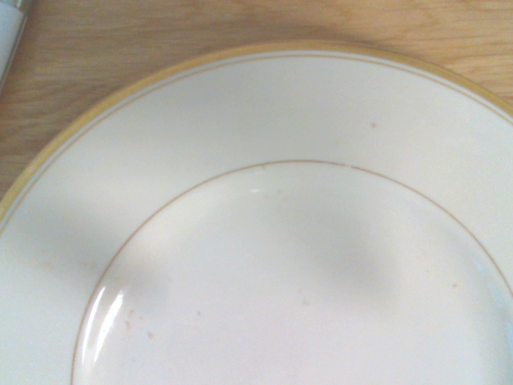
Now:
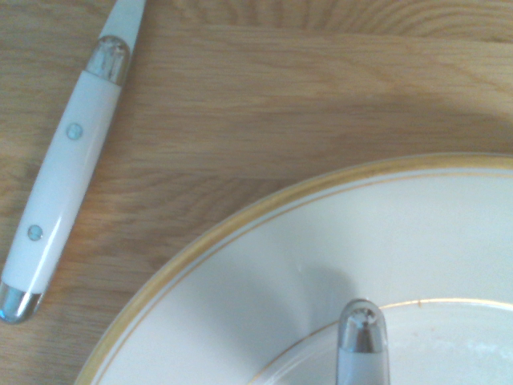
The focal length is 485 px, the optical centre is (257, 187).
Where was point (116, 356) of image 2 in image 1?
[10, 214]
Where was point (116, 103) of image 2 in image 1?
[19, 25]
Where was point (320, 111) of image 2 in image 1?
[187, 28]
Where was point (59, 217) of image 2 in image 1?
out of view
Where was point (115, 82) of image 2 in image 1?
[19, 7]
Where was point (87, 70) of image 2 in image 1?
out of view
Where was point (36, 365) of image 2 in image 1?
out of view
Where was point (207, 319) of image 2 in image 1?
[85, 181]
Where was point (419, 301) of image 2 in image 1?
[263, 165]
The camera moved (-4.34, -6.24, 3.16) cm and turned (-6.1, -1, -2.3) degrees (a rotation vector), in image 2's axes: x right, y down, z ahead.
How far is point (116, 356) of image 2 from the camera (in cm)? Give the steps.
Same point in image 1: (10, 214)
Lens distortion: small
Corrected for the turn = (10, 214) rotated by (6.1, 1, 2.3) degrees = (21, 153)
Parallax in y = 153 - 356 = -203 px
Pixels from centre = 153 - 187 = -34 px
Depth = (focal length * move down - pixels from centre * move ahead) / parallax = (485 * (-6.24) - (-34) * 3.16) / (-203) = (-3026.4 - (-107.44)) / (-203) = -2918.96 / (-203) = 14.4 cm
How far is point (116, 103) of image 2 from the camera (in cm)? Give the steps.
Same point in image 1: (19, 25)
Lens distortion: small
Corrected for the turn = (19, 25) rotated by (6.1, 1, 2.3) degrees = (27, -43)
Parallax in y = -43 - 103 = -146 px
Pixels from centre = -43 - 187 = -230 px
Depth = (focal length * move down - pixels from centre * move ahead) / parallax = (485 * (-6.24) - (-230) * 3.16) / (-146) = (-3026.4 - (-726.8)) / (-146) = -2299.6 / (-146) = 15.8 cm
